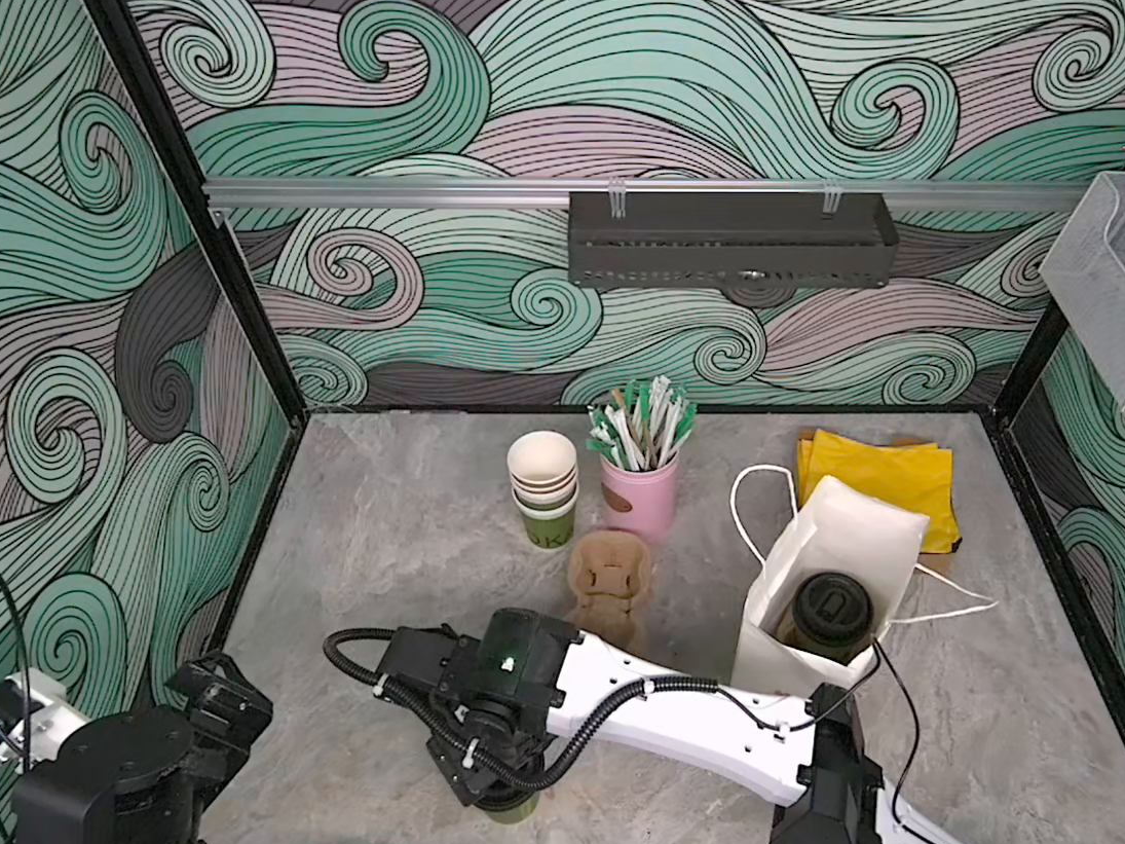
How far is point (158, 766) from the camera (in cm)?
35.6
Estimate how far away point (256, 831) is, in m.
0.823
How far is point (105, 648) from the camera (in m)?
0.827
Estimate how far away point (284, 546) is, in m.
1.063
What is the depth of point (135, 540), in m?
0.876
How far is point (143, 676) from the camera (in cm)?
88.5
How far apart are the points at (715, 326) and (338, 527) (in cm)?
64.2
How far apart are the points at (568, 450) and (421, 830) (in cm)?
46.9
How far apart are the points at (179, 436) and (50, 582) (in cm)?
26.5
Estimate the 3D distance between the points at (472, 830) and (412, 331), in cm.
71.3
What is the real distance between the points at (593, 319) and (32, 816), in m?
0.933
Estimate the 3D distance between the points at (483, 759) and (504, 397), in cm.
80.4
